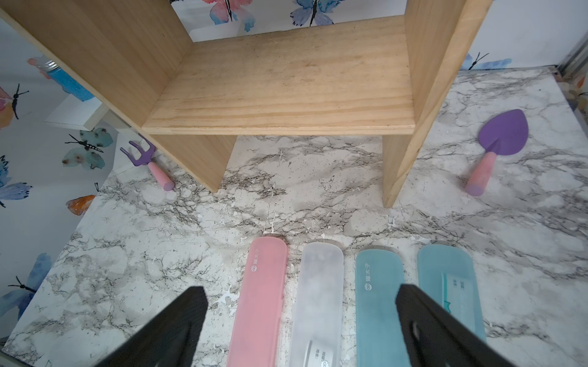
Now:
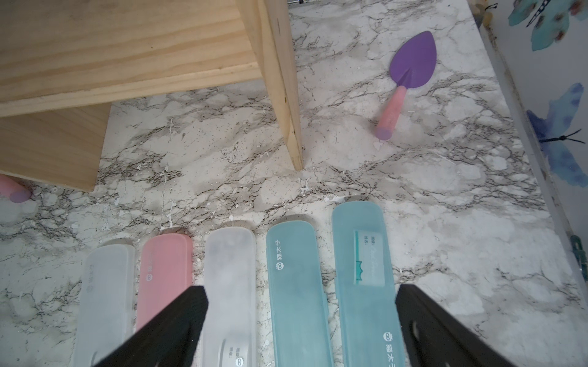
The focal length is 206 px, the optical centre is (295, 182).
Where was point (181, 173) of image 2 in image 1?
[285, 192]
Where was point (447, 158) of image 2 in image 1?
[542, 224]
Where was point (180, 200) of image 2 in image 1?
[282, 213]
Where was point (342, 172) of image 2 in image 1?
[429, 217]
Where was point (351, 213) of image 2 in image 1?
[439, 255]
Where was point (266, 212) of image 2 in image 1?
[355, 238]
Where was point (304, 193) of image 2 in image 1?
[391, 228]
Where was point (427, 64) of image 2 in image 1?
[519, 136]
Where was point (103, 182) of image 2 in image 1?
[225, 187]
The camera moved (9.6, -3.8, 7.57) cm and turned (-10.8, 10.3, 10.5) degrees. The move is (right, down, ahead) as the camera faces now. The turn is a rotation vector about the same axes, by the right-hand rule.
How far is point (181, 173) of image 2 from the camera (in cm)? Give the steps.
Match in image 1: (285, 192)
Lens distortion: small
With the camera's turn undone = (285, 192) rotated by (10.8, -10.3, -10.5) degrees = (245, 158)
Disparity in x = 245 - 181 = 64 px
Pixels from centre = 245 - 295 = -50 px
Depth = (focal length * move right - pixels from centre * move ahead) / disparity = (206 * 9.6 - (-50) * 7.57) / 64 = (1977.6 - (-378.5)) / 64 = 2356.1 / 64 = 36.8 cm
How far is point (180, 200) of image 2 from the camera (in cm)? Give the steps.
Match in image 1: (282, 213)
Lens distortion: small
With the camera's turn undone = (282, 213) rotated by (10.8, -10.3, -10.5) degrees = (247, 180)
Disparity in x = 247 - 180 = 67 px
Pixels from centre = 247 - 295 = -48 px
Depth = (focal length * move right - pixels from centre * move ahead) / disparity = (206 * 9.6 - (-48) * 7.57) / 67 = (1977.6 - (-363.36)) / 67 = 2340.96 / 67 = 34.9 cm
